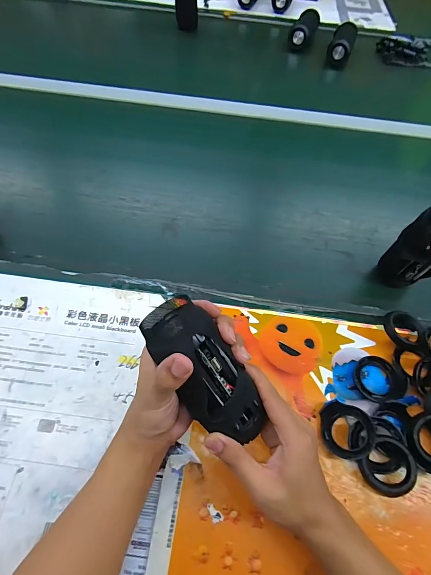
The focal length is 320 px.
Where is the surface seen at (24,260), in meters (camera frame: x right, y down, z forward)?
(-0.310, -0.044, 0.515)

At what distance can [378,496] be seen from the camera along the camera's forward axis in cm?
37.2

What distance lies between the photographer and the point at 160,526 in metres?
0.35

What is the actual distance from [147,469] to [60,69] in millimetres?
1341

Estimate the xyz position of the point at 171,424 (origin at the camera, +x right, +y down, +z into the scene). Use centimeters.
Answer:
(-4.3, 13.6, 31.5)

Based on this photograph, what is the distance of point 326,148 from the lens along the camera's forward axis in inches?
43.11

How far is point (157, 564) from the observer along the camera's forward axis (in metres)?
0.33

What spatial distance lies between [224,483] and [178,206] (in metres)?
0.46

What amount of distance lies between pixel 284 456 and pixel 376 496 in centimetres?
16.7

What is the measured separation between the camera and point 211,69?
101.5 centimetres

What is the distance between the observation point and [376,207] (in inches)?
58.57

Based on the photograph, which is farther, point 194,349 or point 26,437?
point 26,437

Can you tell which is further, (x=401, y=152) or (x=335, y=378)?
(x=401, y=152)

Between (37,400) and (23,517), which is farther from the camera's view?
(37,400)

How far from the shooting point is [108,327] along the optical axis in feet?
1.53

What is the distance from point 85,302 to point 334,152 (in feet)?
3.29

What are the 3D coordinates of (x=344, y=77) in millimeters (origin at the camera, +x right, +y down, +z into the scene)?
(399, -650, 978)

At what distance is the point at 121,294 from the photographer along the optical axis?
492mm

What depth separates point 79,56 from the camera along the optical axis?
111.4 centimetres

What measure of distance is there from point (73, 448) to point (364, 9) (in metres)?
1.61

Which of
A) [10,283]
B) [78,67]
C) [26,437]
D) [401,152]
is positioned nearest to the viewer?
[26,437]

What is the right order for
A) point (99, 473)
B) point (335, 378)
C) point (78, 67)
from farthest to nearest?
point (78, 67)
point (335, 378)
point (99, 473)

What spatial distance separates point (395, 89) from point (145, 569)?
1.31m
